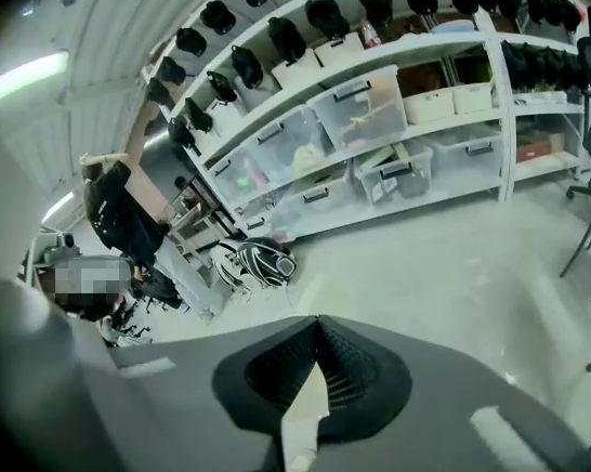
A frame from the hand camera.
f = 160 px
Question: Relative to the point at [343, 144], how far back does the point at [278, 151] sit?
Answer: Roughly 4.9 inches.

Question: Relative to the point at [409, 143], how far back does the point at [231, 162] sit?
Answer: Roughly 9.5 inches.

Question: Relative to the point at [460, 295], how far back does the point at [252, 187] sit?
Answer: Roughly 23.9 inches.

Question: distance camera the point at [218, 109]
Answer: About 32.5 inches from the camera.

